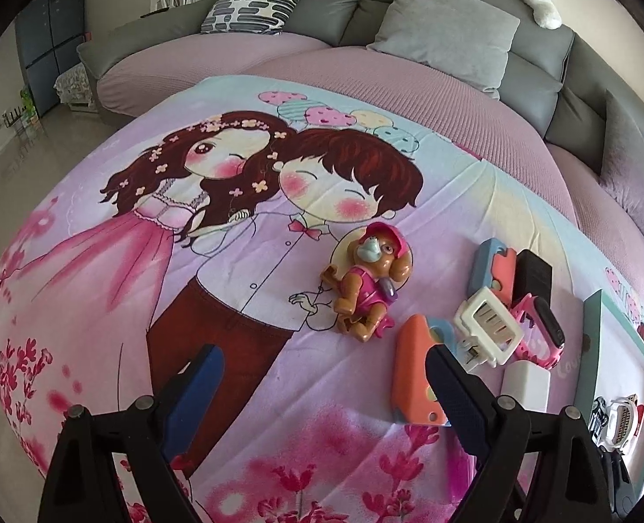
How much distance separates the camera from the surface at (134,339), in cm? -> 13.9
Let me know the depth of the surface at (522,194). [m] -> 0.283
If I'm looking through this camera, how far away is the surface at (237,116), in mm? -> 272
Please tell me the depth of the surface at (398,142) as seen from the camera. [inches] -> 11.2
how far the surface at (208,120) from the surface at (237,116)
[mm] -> 35
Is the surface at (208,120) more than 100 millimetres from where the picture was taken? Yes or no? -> Yes.
